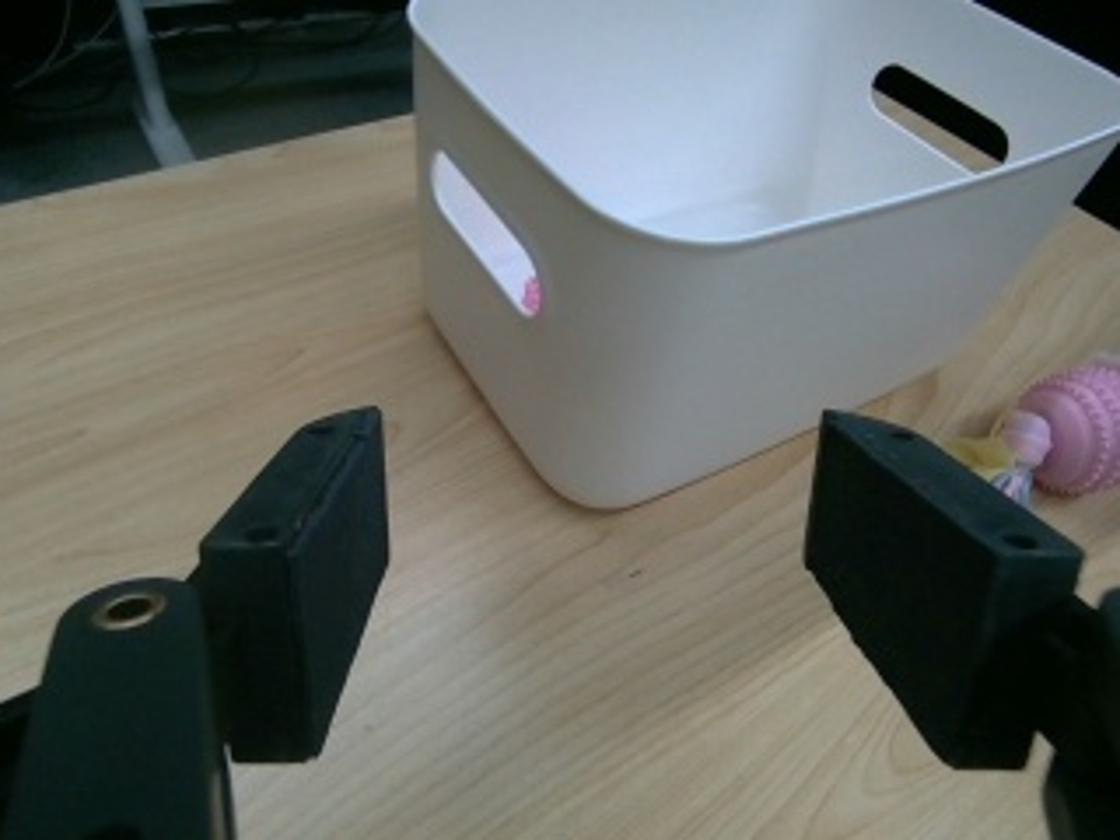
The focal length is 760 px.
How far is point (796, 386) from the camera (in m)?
0.301
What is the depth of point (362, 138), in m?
0.484
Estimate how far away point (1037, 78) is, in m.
0.326
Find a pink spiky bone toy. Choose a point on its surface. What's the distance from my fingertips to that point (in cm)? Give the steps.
Where the fingertips would meet: pixel (590, 470), depth ≈ 11.4 cm
Pink spiky bone toy: pixel (1093, 421), depth ≈ 31.9 cm
Ahead = object depth − fingertip depth = 31.9 − 11.4 = 20.5 cm
Right of the fingertips ≈ 23.1 cm
Down from the fingertips ≈ -0.7 cm
Total distance = √(ahead² + right² + down²) = √(20.5² + 23.1² + (-0.7)²) = 30.9 cm
